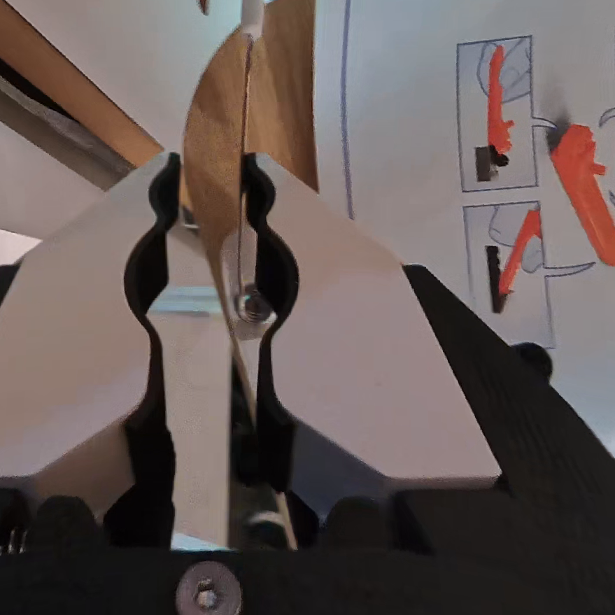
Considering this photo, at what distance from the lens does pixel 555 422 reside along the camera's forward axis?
79 mm

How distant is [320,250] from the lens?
0.10 m

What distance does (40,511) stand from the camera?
0.06 m

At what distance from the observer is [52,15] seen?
240 mm

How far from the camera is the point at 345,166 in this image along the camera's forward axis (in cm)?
14.1

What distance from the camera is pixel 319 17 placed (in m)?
0.12

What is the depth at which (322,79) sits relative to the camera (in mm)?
131

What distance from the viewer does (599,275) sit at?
0.512 ft

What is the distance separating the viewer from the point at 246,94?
141mm
